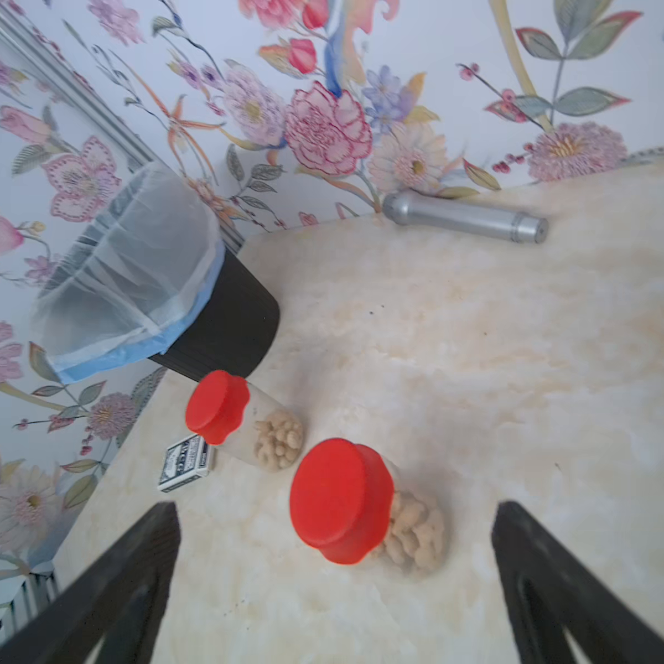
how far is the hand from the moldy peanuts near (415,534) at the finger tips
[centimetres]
Approximately 23.5 cm.
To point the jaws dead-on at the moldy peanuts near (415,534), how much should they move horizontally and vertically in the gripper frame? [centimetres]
6.2 cm to the right, then 18.6 cm down.
